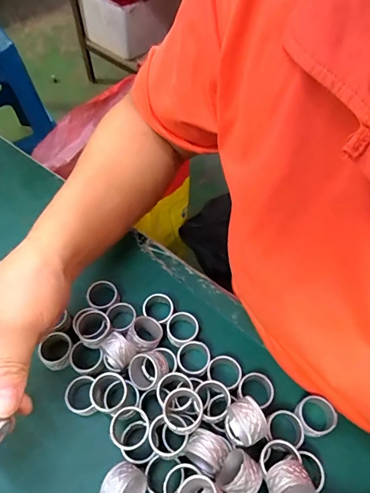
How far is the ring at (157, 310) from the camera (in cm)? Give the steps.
Edges: (145, 299), (173, 313)
Physical span ~ 2.8 cm
Span in pixels = sqrt((173 - 145)**2 + (313 - 299)**2) = 31 px
Focal length ~ 360 px
Distance from the camera = focal length * physical span / span in pixels = 360 * 2.8 / 31 = 32.5 cm
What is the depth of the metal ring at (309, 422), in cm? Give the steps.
Edges: (307, 395), (326, 434)
Physical span ~ 3.4 cm
Span in pixels = sqrt((326 - 307)**2 + (434 - 395)**2) = 43 px
Distance from the camera = focal length * physical span / span in pixels = 360 * 3.4 / 43 = 28.5 cm
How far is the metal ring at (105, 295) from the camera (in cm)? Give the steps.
Edges: (86, 295), (119, 295)
Physical span ~ 3.1 cm
Span in pixels = 119 - 86 = 33 px
Distance from the camera = focal length * physical span / span in pixels = 360 * 3.1 / 33 = 33.8 cm
